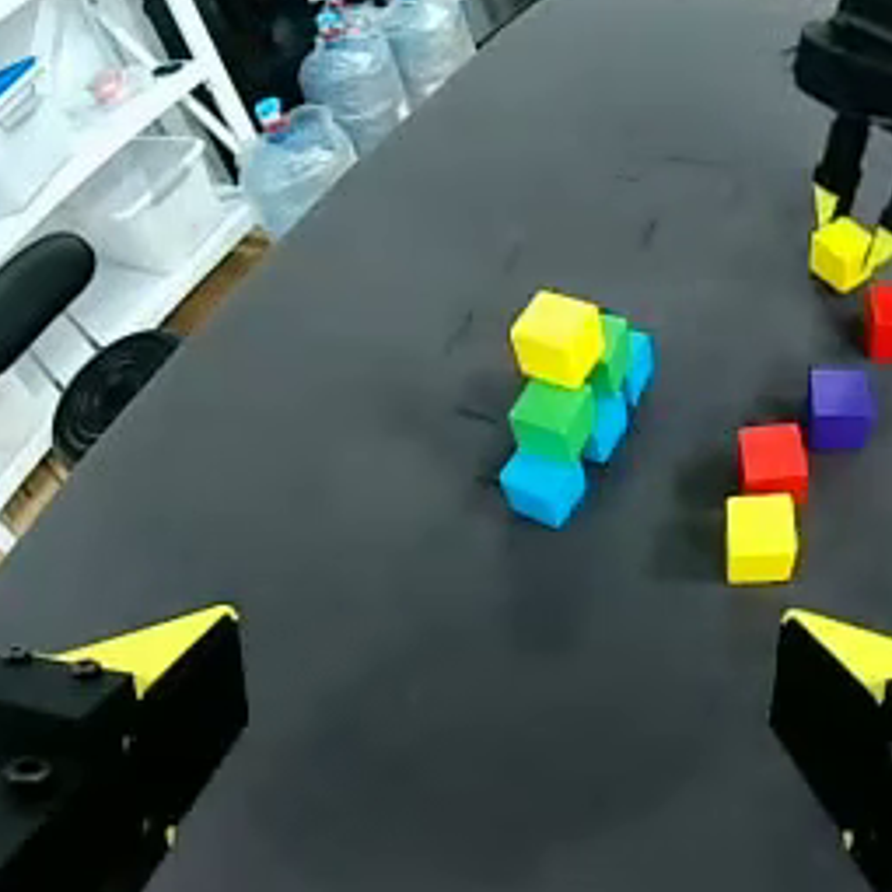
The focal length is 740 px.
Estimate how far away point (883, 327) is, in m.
0.364
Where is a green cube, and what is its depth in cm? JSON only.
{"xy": [554, 421], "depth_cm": 33.8}
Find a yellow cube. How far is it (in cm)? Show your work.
Pixel: (561, 334)
Opposite edges: (516, 326), (599, 353)
Span in pixels = sqrt((599 - 516)^2 + (353 - 326)^2) = 87 px
Actual span: about 4.0 cm
Distance from the camera = focal length * actual span / span in pixels = 740 * 4.0 / 87 = 34.0 cm
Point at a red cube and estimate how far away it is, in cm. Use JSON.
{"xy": [771, 449], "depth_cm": 33.2}
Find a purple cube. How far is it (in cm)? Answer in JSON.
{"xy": [841, 404], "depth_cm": 33.6}
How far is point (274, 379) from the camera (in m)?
0.487
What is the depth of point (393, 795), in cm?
28.7
